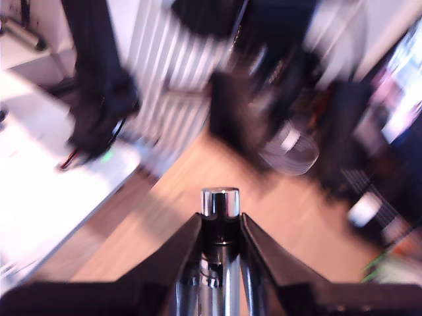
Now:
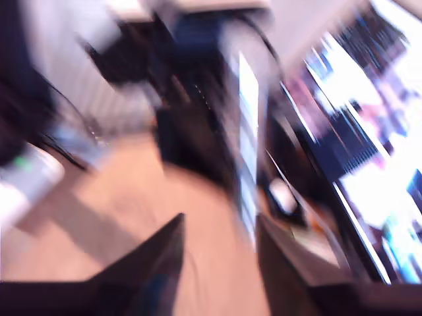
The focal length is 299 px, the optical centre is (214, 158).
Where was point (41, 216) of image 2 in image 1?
[119, 207]
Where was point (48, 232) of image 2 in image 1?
[124, 223]
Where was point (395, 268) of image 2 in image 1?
out of view
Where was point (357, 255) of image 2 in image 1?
out of view
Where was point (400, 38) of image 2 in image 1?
out of view
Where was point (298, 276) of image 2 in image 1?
on the gripper
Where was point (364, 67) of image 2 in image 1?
out of view
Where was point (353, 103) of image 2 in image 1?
out of view
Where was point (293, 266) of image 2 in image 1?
on the gripper
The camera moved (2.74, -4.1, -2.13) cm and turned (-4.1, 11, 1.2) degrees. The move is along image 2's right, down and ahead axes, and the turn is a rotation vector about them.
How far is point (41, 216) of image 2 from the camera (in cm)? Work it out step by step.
In image 1: (119, 207)
Lens distortion: small
Corrected for the turn = (119, 207) rotated by (4.1, -11, -1.2) degrees = (53, 191)
Disparity in y = 191 - 216 = -25 px
Pixels from centre = 191 - 158 = 33 px
Depth = (focal length * move down - pixels from centre * move ahead) / disparity = (299 * (-4.1) - 33 * (-2.13)) / (-25) = (-1225.9 - (-70.29)) / (-25) = -1155.61 / (-25) = 46.2 cm
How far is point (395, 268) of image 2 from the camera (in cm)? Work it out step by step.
In image 1: out of view, so can't triangulate
Estimated depth: about 55.1 cm
